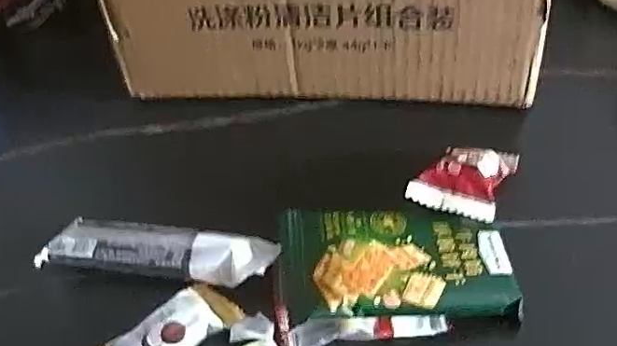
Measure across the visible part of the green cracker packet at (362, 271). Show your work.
Actual size ≈ 8.7 cm
Edge pixels: (278, 273), (511, 268)
Apparent size = √((511 − 278)² + (273 − 268)²) = 233 px
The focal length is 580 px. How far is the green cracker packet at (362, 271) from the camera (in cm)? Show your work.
Distance = focal length × actual size / apparent size = 580 × 8.7 / 233 = 21.7 cm
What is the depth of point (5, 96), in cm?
37.3
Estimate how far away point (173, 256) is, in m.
0.23
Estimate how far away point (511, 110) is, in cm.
28.7
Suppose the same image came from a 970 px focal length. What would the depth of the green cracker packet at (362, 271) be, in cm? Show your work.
Distance = focal length × actual size / apparent size = 970 × 8.7 / 233 = 36.2 cm
